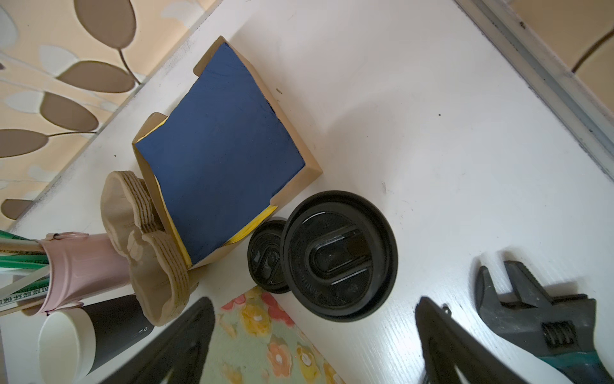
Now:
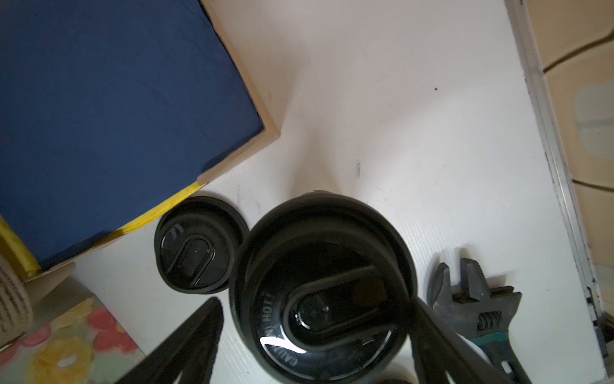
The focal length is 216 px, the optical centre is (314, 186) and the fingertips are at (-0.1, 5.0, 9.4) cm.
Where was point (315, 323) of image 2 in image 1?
[325, 265]
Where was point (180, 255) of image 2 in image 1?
[262, 261]
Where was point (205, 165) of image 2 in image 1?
[274, 192]
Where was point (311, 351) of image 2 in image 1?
[324, 284]
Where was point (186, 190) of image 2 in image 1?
[266, 210]
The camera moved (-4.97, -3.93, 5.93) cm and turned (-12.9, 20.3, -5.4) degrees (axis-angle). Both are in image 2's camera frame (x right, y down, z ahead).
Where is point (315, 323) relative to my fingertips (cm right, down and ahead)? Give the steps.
Same point in image 1: (325, 265)
Lens distortion: small
Without the rotation = (325, 265) rotated by (12.9, -20.3, 5.4) degrees = (242, 212)
Parallax in y = 212 - 323 = -111 px
Pixels from centre = 212 - 186 = 26 px
Depth = (focal length * move down - pixels from centre * move ahead) / parallax = (216 * (-3.93) - 26 * 5.93) / (-111) = (-848.88 - 154.18) / (-111) = -1003.06 / (-111) = 9.0 cm
Right of the camera ≈ 0.0 cm
Down from the camera ≈ 5.4 cm
Offset = (right, down, depth) - fingertips = (0.0, 5.4, 9.0) - (-0.1, 5.0, 9.4) = (0.1, 0.4, -0.4) cm
If I closed now, would that point be between the fingertips? yes
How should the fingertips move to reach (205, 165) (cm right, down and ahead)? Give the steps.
Same point in image 1: (274, 192)
Lens distortion: small
Without the rotation = (274, 192) rotated by (12.9, -20.3, 5.4) degrees = (185, 131)
Parallax in y = 131 - 165 = -34 px
Pixels from centre = 131 - 186 = -55 px
Depth = (focal length * move down - pixels from centre * move ahead) / parallax = (216 * (-3.93) - (-55) * 5.93) / (-34) = (-848.88 - (-326.15)) / (-34) = -522.73 / (-34) = 15.4 cm
Right of the camera = (x - centre x) * depth / focal length = (205 - 314) * 15.4 / 216 = -7.8 cm
Down from the camera = (y - centre y) * depth / focal length = (165 - 186) * 15.4 / 216 = -1.5 cm
Offset = (right, down, depth) - fingertips = (-7.8, -1.5, 15.4) - (-0.1, 5.0, 9.4) = (-7.7, -6.5, 6.0) cm
If I closed now, would that point be between the fingertips? no
